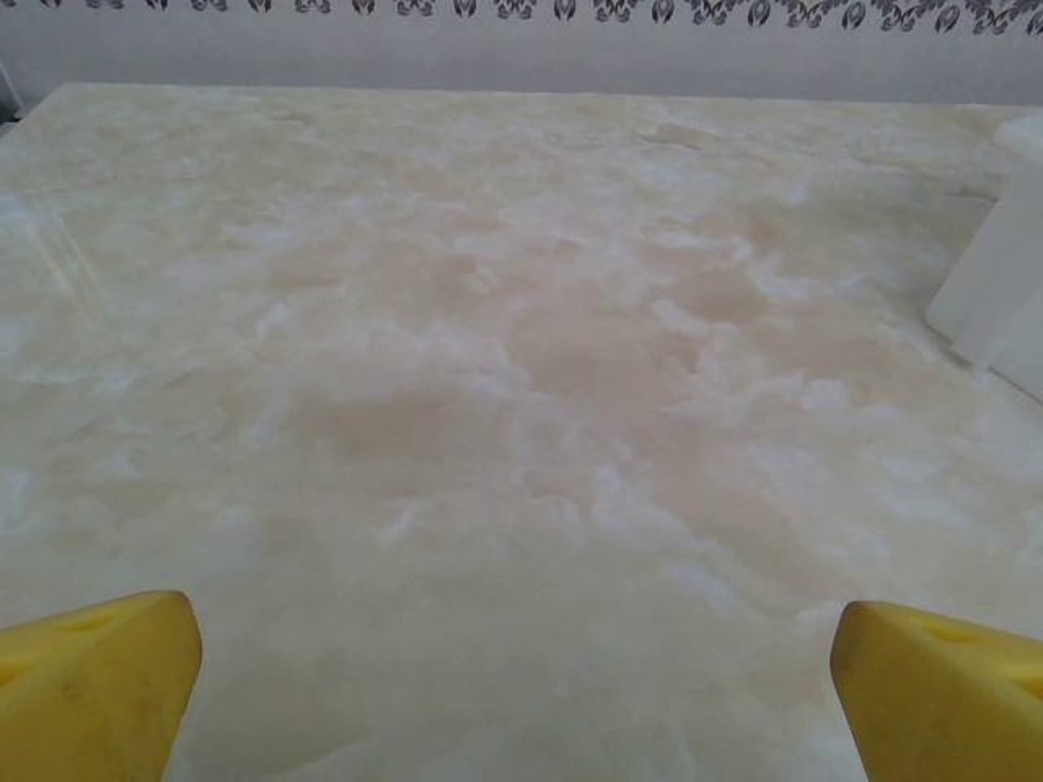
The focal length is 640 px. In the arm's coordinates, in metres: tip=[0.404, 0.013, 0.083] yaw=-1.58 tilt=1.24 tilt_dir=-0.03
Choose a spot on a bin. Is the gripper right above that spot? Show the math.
Bin: pixel (998, 277)
Spot straight below the gripper: (494, 771)
Error right in the image: about 0.169 m
Error up in the image: about 0.145 m
Image right, in the arm's axes = (cos(yaw), sin(yaw)) = (cos(-1.58), sin(-1.58)) = (-0.009, -1.000)
Image up, in the arm's axes = (-sin(yaw), cos(yaw)) = (1.000, -0.009)
Move = error right * image right + error up * image up = 0.169 * (-0.009, -1.000) + 0.145 * (1.000, -0.009) = (0.143, -0.170) m
Target = tip + move = (0.404, 0.013) + (0.143, -0.170) = (0.547, -0.157) m
Length of the move = sqrt(0.143^2 + (-0.170)^2) = 0.222 m
Lined up (within 0.02 m)? 0.222 >= 0.02, so no
